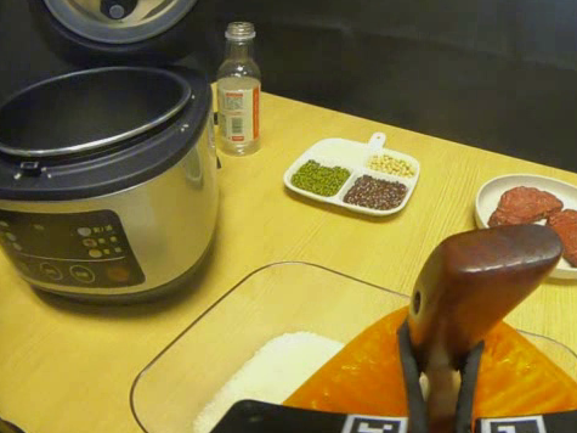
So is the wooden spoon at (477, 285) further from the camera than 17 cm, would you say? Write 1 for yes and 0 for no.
0
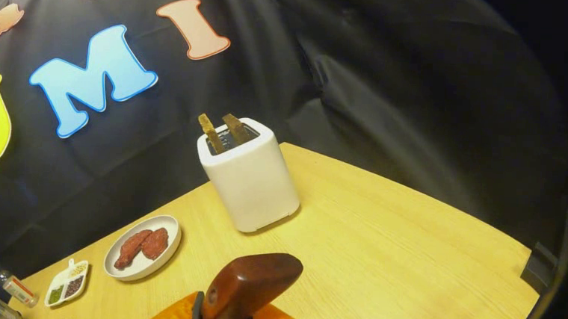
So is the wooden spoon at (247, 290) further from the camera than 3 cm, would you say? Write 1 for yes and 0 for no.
1
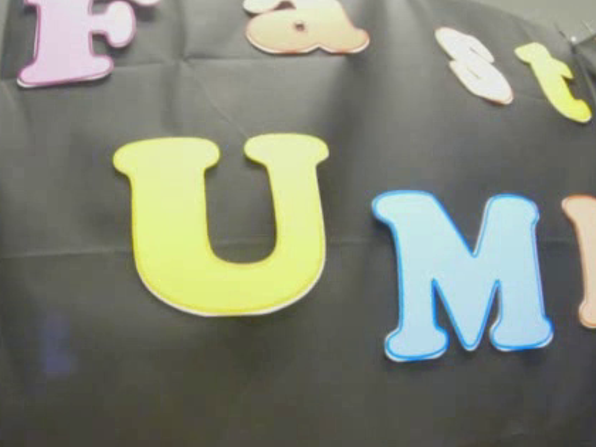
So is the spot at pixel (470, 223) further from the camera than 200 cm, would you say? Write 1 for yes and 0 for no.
0
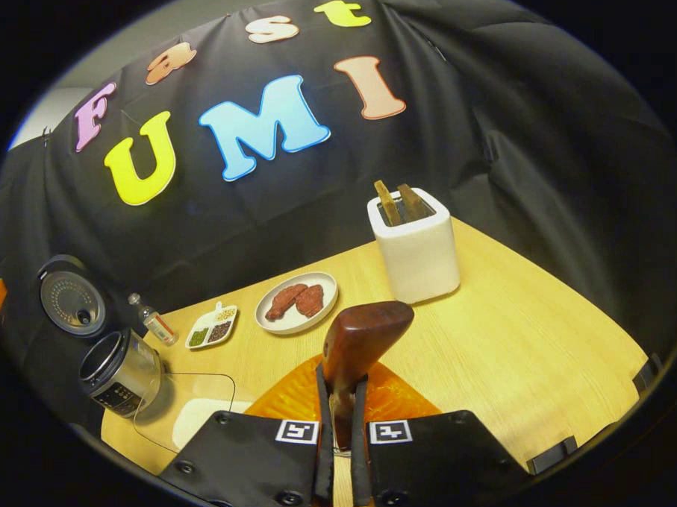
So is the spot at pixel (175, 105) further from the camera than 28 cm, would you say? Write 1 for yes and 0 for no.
1
